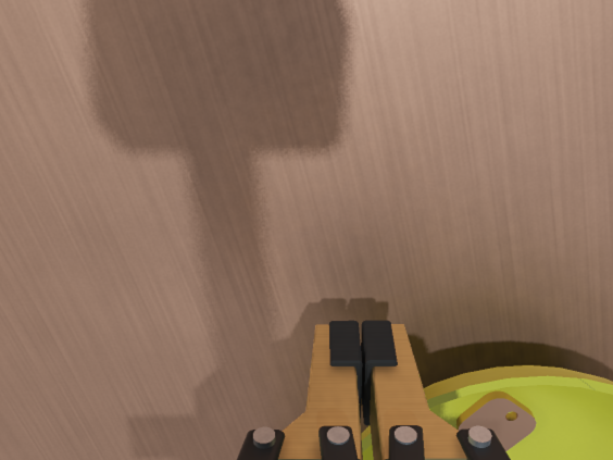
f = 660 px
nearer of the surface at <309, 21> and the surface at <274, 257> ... The surface at <309, 21>
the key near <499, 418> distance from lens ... 8.3 in
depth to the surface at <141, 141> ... 6.8 in
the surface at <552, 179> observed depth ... 7.0 in
